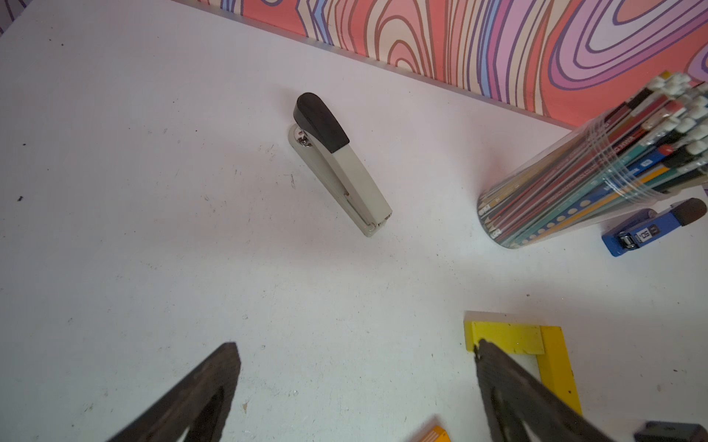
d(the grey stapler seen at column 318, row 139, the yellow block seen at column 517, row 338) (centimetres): 28.3
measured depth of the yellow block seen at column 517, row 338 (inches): 10.3
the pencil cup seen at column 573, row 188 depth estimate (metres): 0.221
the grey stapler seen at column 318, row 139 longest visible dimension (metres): 0.139
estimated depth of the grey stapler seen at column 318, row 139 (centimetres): 24.2
